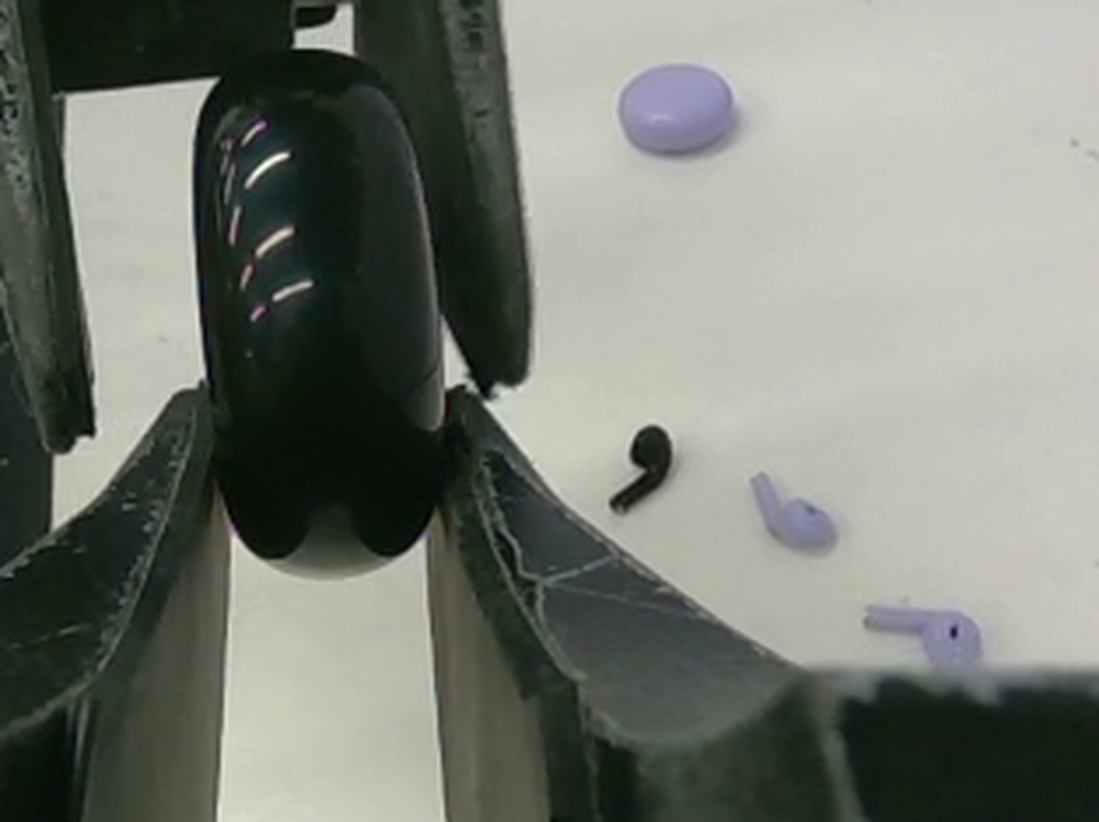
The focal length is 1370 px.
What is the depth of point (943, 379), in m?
0.468
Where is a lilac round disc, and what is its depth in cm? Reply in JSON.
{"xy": [677, 110], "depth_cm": 58.5}
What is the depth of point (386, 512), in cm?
11.5
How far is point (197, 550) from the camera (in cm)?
10.6
